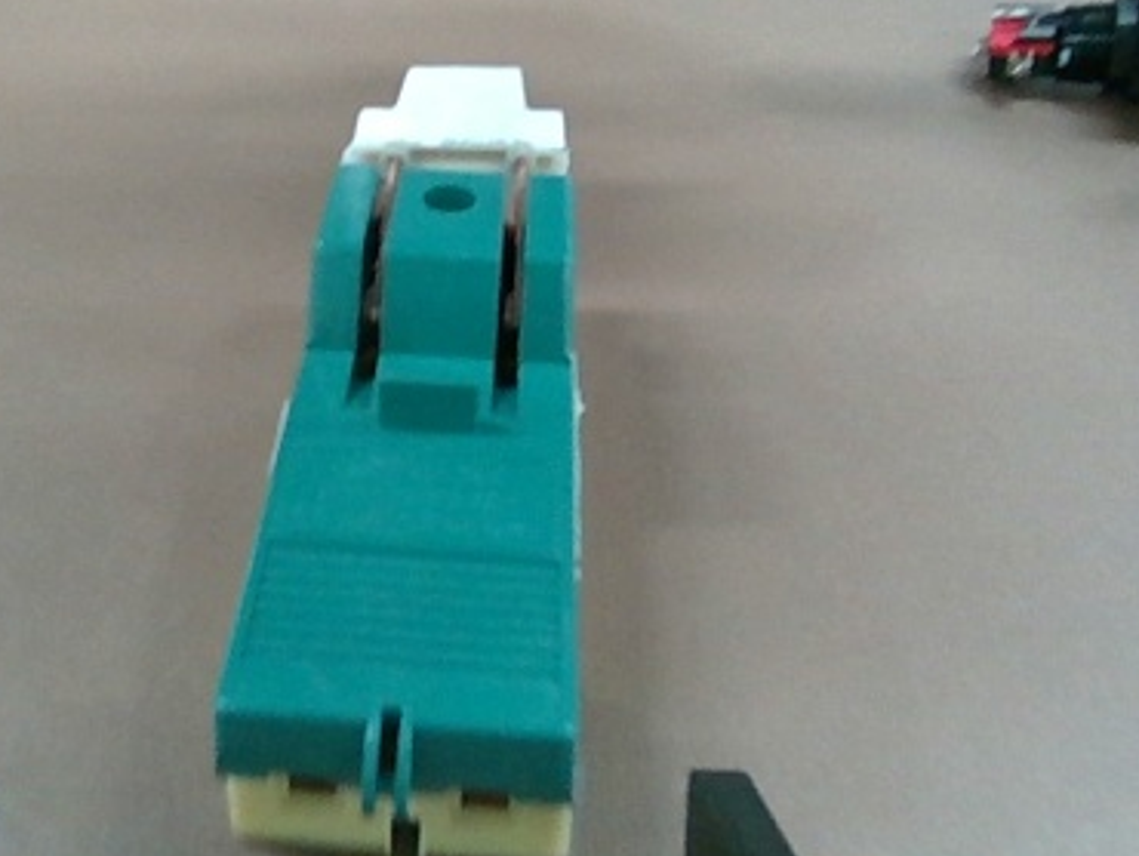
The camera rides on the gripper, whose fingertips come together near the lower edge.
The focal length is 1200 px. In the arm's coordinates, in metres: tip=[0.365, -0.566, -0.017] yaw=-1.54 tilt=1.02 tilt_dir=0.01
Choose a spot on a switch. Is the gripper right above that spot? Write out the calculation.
Switch: pixel (417, 528)
Going straight down, the gripper lands at: (335, 837)
Offset right in the image ≈ 0.012 m
Offset up in the image ≈ 0.022 m
Image right, in the arm's axes = (cos(yaw), sin(yaw)) = (cos(-1.54), sin(-1.54)) = (0.031, -1.000)
Image up, in the arm's axes = (-sin(yaw), cos(yaw)) = (1.000, 0.031)
Move = offset right × image right + offset up × image up = 0.012 × (0.031, -1.000) + 0.022 × (1.000, 0.031) = (0.022, -0.011) m
Target = tip + move = (0.365, -0.566) + (0.022, -0.011) = (0.387, -0.577) m
Length of the move = √(0.022² + (-0.011)²) = 0.025 m
Lined up (within 0.02 m)? 0.025 ≥ 0.02, so no
